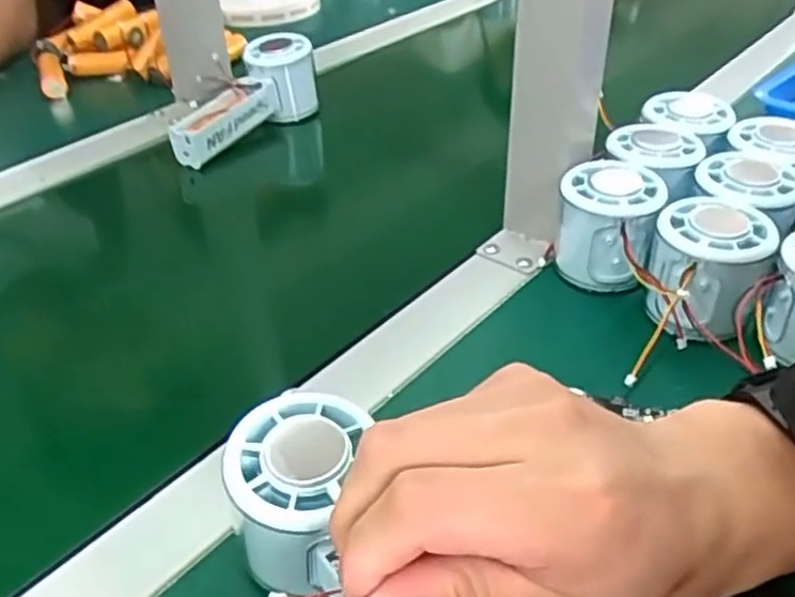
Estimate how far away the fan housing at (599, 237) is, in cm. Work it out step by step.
Opposite edges: (610, 160), (610, 292)
Real span ≈ 7.7 cm
Span in pixels = 292 - 160 = 132 px
Focal length ≈ 740 px
Depth = focal length × real span / span in pixels = 740 × 7.7 / 132 = 43.2 cm
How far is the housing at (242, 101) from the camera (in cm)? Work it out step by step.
Opposite edges: (168, 132), (313, 62)
Real span ≈ 13.3 cm
Span in pixels = √((313 - 168)² + (132 - 62)²) = 161 px
Depth = focal length × real span / span in pixels = 740 × 13.3 / 161 = 61.1 cm
